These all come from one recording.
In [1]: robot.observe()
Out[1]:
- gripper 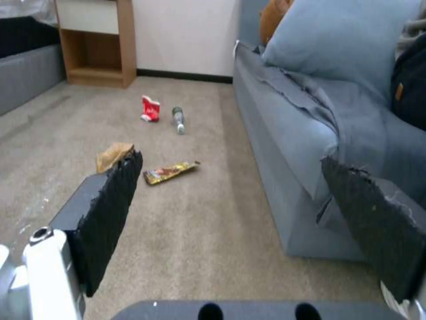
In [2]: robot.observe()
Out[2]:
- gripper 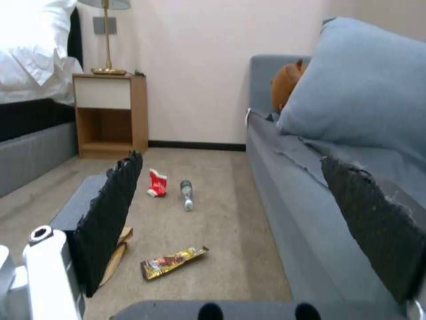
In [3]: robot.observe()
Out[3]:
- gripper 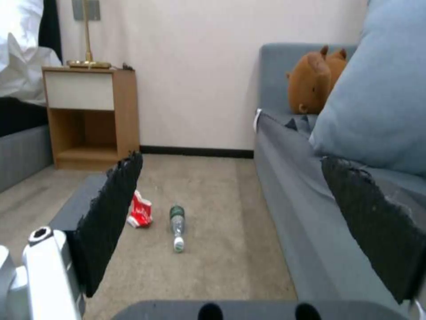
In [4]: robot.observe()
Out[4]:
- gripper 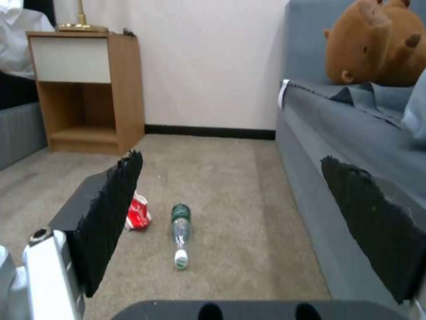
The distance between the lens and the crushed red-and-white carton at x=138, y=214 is 66.2 cm.
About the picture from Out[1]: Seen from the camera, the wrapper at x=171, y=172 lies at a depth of 83.0 cm.
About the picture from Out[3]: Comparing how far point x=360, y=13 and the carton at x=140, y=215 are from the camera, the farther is point x=360, y=13.
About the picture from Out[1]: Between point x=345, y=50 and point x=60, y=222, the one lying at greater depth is point x=345, y=50.
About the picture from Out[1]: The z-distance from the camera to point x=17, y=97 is 113.7 cm.
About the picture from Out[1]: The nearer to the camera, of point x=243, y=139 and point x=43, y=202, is point x=43, y=202.
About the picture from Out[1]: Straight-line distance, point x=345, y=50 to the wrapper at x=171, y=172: 68.0 cm.
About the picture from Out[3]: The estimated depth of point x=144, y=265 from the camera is 66.6 cm.
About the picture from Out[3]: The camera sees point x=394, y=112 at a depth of 38.9 cm.
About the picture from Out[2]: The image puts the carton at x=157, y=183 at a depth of 110.4 cm.
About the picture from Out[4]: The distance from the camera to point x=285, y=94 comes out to 88.7 cm.
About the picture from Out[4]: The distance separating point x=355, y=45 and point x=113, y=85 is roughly 99.7 cm.
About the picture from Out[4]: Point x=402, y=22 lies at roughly 70.8 cm from the camera.
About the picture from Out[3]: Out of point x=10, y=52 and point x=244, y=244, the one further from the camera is point x=10, y=52.
